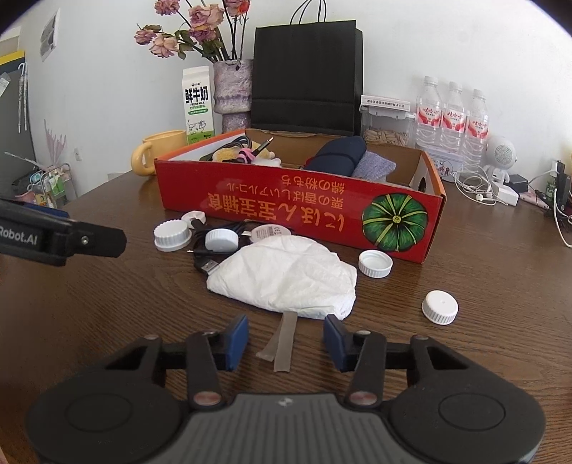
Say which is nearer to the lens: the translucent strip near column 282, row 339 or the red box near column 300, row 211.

The translucent strip

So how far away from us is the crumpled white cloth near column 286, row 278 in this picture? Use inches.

Approximately 7.9 inches

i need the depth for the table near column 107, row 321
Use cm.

Approximately 17.1 centimeters

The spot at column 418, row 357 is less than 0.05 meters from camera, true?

No

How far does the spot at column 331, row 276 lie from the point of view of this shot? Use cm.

Approximately 19.8 centimeters

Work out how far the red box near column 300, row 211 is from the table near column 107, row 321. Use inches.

Approximately 7.8 inches

